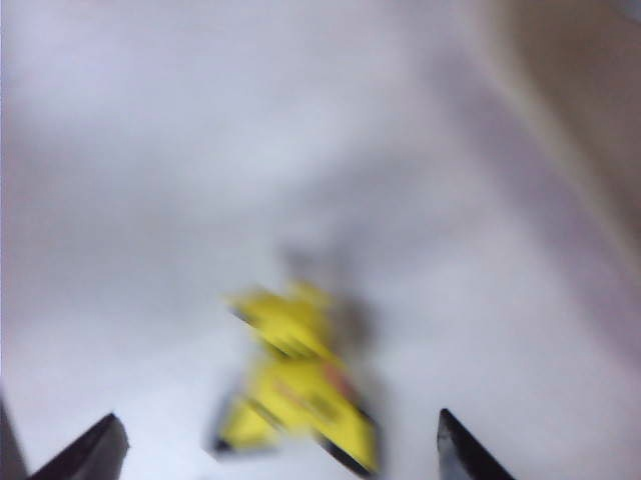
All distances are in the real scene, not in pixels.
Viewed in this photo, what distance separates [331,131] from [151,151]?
0.072 metres

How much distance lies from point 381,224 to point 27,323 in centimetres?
15.2

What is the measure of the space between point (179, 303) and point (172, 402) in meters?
0.040

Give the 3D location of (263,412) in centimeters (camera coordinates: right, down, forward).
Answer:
(-2.2, 6.1, 16.0)

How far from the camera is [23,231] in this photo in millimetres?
190

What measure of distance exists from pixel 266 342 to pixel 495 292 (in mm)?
84

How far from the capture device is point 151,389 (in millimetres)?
184

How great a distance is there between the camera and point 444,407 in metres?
0.169

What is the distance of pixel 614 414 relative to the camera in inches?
6.36

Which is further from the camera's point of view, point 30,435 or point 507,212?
point 30,435

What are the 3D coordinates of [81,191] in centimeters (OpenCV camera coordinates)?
(-9.9, -1.9, 18.6)

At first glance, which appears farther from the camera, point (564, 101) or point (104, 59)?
point (104, 59)

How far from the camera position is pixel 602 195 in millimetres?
160

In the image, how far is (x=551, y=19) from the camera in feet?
0.528

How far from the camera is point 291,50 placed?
0.569 feet

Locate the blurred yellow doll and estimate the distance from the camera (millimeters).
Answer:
[300, 385], 150 millimeters

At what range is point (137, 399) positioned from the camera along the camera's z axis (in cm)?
18.5
